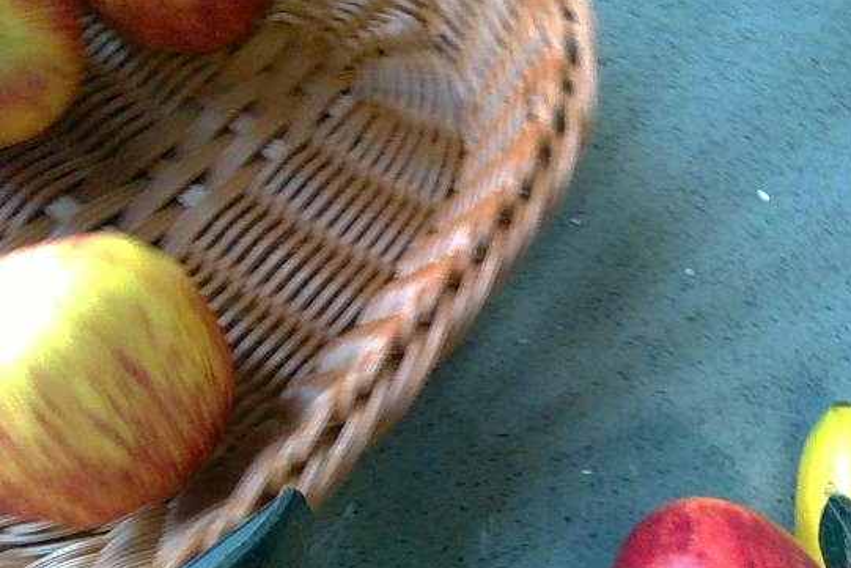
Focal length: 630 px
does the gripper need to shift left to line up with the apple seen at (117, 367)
yep

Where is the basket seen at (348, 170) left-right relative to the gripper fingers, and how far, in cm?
From here, 6.7 cm left.

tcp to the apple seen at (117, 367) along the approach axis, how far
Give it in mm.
Estimated 50 mm.

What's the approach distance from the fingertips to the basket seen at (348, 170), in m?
The basket seen at (348, 170) is 0.169 m ahead.

